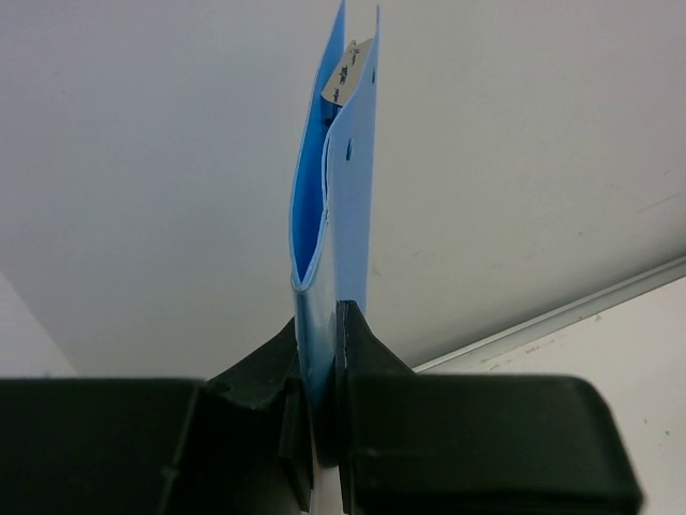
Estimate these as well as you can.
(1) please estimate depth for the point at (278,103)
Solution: About 15.7 inches from the camera.
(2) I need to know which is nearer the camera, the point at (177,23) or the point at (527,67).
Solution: The point at (177,23) is closest.
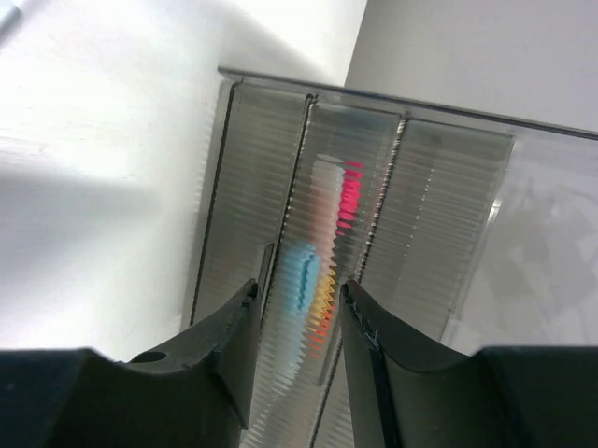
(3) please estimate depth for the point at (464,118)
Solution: About 6.3 inches from the camera.
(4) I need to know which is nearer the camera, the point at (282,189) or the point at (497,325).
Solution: The point at (282,189) is closest.
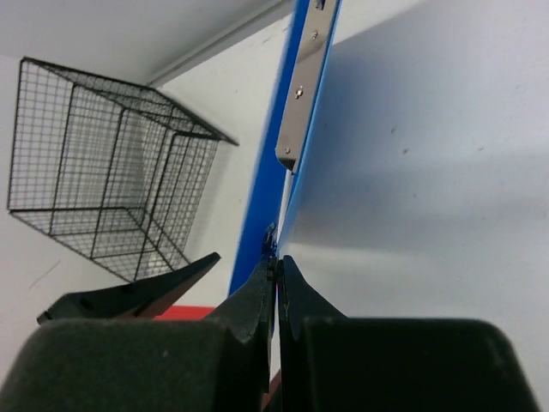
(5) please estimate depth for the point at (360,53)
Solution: About 14.9 inches from the camera.
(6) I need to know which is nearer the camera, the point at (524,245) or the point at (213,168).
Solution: The point at (524,245) is closest.
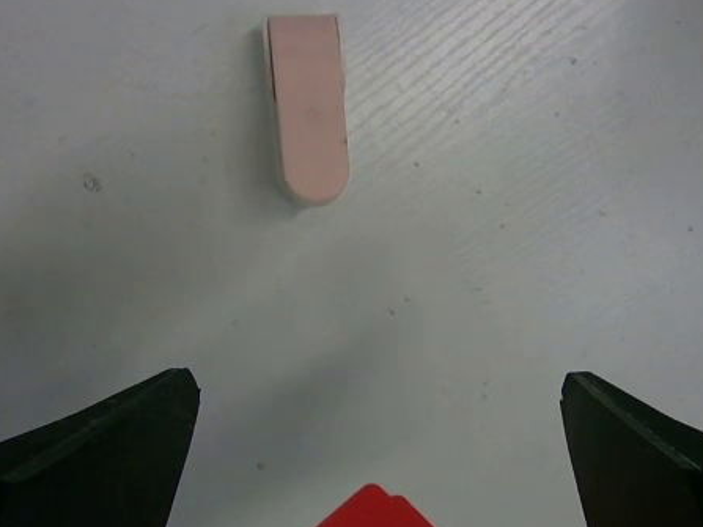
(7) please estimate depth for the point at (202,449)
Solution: About 10.1 inches from the camera.
